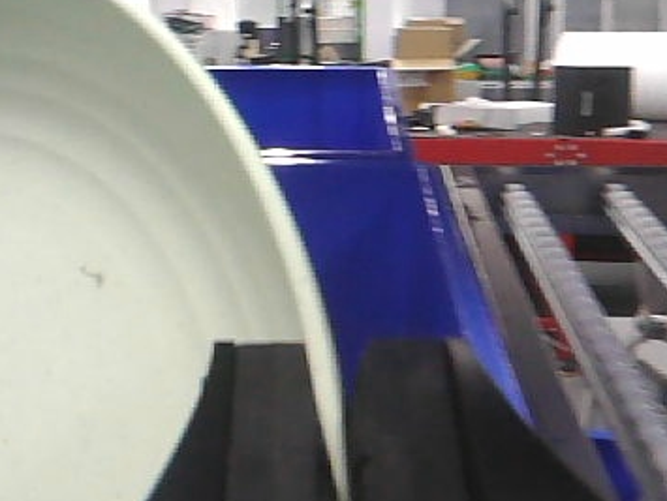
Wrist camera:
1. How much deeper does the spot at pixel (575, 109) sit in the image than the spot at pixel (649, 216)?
approx. 1.457 meters
